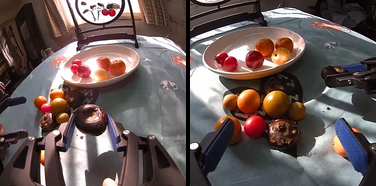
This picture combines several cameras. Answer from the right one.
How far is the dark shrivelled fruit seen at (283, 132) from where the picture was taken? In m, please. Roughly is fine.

Roughly 0.16 m

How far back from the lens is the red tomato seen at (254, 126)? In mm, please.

Roughly 162 mm

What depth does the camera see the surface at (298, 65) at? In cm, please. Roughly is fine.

Roughly 29 cm

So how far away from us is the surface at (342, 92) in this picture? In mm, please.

Roughly 228 mm

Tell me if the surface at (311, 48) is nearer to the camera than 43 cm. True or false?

True

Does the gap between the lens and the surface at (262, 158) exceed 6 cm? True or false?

True

